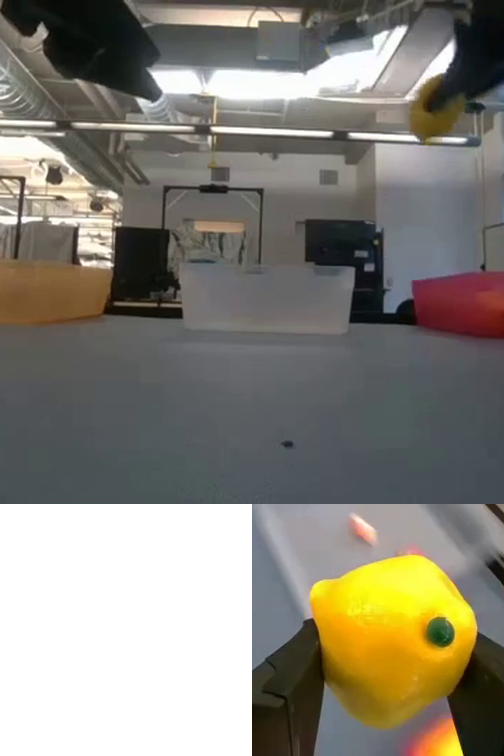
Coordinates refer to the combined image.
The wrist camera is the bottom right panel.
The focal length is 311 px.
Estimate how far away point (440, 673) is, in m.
0.079
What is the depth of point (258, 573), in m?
0.352
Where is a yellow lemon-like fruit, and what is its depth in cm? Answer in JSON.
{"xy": [391, 637], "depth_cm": 8.0}
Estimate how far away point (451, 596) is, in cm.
8.5
